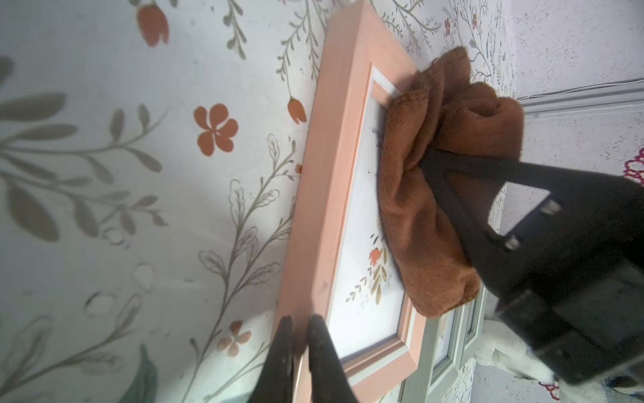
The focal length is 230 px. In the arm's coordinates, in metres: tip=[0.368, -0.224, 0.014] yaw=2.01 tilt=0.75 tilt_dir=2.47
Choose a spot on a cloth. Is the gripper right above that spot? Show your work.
Cloth: pixel (418, 217)
Where the gripper would land: (298, 319)
Offset right in the picture ≈ 0.086 m
Offset up in the picture ≈ 0.033 m
Picture right, in the arm's axes = (cos(yaw), sin(yaw)) = (cos(2.01), sin(2.01)) = (-0.425, 0.905)
Picture up, in the arm's axes = (-sin(yaw), cos(yaw)) = (-0.905, -0.425)
Move = offset right × picture right + offset up × picture up = 0.086 × (-0.425, 0.905) + 0.033 × (-0.905, -0.425) = (-0.066, 0.064) m
Goal = tip + move = (0.368, -0.224) + (-0.066, 0.064) = (0.302, -0.160) m
Distance to move = √((-0.066)² + 0.064²) = 0.092 m
Lined up (within 0.02 m)? 0.092 ≥ 0.02, so no
